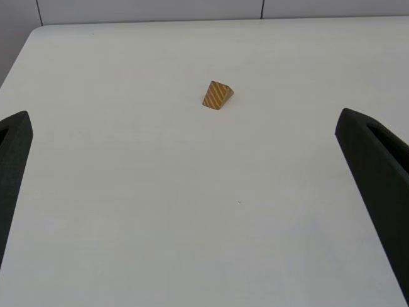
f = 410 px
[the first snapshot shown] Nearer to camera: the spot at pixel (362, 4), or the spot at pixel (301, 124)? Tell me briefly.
The spot at pixel (301, 124) is closer.
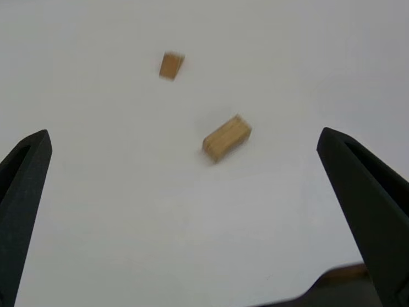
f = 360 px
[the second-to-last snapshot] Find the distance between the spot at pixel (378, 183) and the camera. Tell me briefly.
Looks like 10.6 cm.
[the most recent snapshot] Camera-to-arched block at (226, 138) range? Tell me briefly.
It's about 47.0 cm away.
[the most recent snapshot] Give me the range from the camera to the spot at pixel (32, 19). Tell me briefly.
Maybe 57.2 cm.
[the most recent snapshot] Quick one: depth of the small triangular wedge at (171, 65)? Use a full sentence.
The camera is 53.6 cm from the small triangular wedge at (171, 65).
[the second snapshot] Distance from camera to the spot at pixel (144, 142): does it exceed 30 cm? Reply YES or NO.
YES
